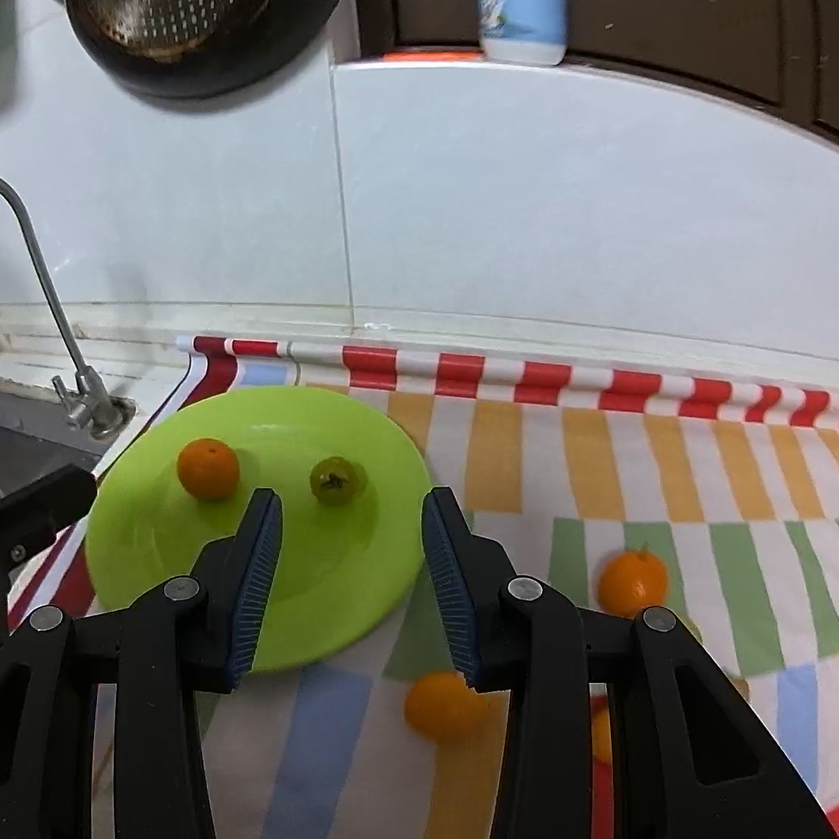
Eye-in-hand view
If a scanner read the photo column by column starting from the right, which would it reach first: the faucet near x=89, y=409 or the green fruit near x=334, y=477?
the green fruit
Which side of the image centre has room free of the faucet, left or right?
right
Is less or more of the striped cloth near x=561, y=457 found on the photo's right half than on its left half?
more
